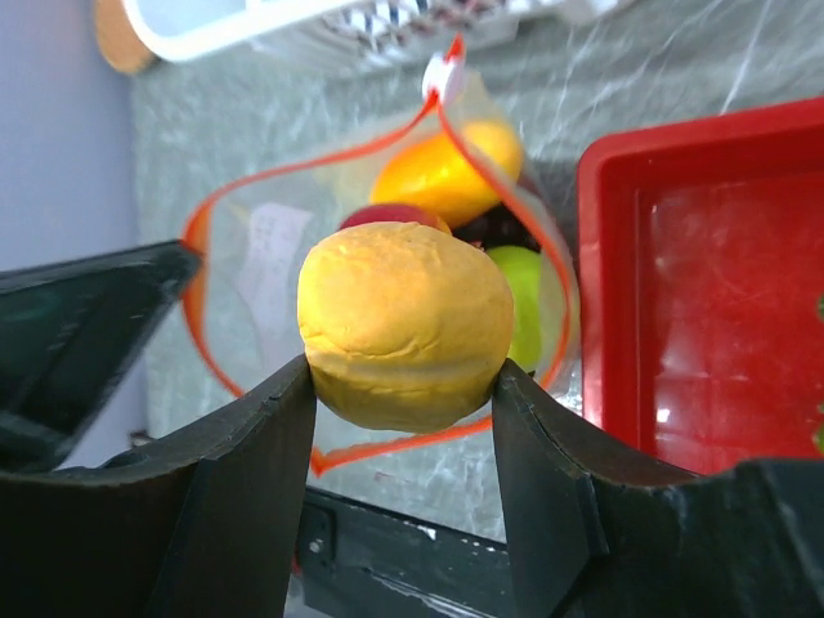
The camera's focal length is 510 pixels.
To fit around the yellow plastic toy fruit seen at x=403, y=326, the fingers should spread 5.4 cm.
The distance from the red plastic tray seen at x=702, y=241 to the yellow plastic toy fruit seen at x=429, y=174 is 18.2 cm.
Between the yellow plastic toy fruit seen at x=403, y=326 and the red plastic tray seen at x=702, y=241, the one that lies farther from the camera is the red plastic tray.
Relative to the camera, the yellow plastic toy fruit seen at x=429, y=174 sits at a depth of 27.7 cm.
